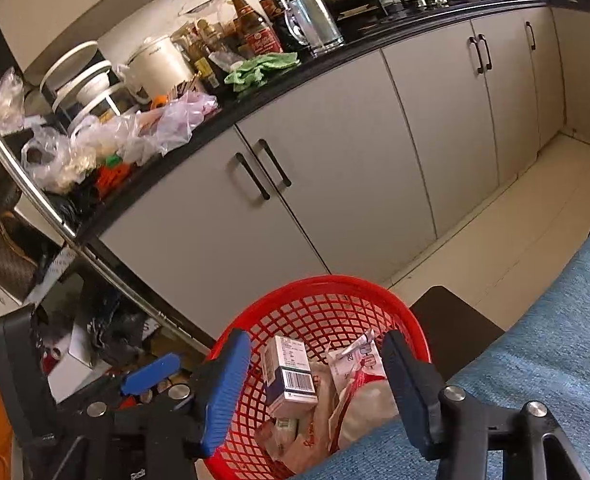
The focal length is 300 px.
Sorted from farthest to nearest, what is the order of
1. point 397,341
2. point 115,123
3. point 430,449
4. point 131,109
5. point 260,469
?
1. point 131,109
2. point 115,123
3. point 260,469
4. point 397,341
5. point 430,449

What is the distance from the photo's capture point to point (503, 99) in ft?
2.566

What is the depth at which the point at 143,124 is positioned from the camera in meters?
0.511

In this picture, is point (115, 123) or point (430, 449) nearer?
point (430, 449)

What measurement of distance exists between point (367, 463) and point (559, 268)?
1.036m

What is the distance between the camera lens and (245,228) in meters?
0.689

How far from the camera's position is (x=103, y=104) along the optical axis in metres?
0.678

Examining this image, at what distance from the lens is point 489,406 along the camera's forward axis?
0.061 meters

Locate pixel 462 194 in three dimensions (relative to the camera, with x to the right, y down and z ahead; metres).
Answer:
(0.591, -0.172, 0.918)

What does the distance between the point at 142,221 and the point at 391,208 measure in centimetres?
66.4

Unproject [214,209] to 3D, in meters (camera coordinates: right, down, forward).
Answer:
(-0.179, -0.069, 0.638)

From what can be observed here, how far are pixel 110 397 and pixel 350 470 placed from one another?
186mm

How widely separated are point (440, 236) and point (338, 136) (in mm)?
575

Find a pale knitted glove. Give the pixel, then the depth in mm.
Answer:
[368, 406], 190 mm

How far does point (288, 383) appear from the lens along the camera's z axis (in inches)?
9.51

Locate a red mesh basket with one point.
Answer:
(320, 284)

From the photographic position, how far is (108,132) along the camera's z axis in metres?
0.574

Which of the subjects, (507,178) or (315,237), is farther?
(507,178)

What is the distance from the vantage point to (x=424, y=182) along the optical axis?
32.49 inches
